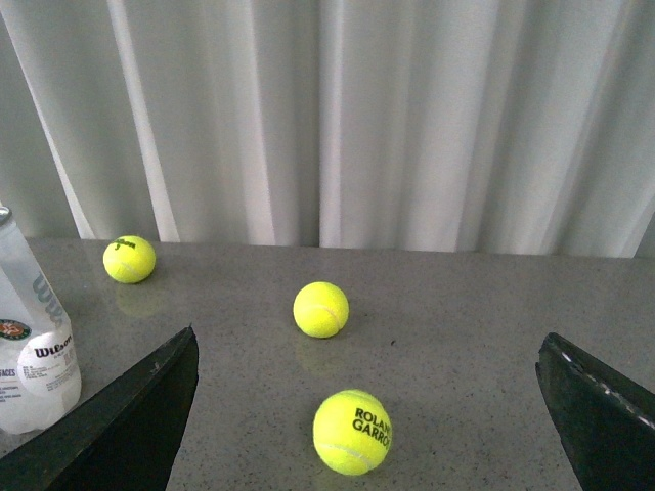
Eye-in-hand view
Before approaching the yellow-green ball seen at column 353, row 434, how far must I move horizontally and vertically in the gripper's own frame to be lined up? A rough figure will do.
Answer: right: 0.01 metres / down: 0.22 metres
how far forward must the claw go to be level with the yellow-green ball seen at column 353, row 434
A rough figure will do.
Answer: 0.13 metres
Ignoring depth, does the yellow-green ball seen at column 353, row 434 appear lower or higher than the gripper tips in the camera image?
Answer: lower
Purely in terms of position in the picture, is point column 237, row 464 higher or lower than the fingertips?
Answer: lower
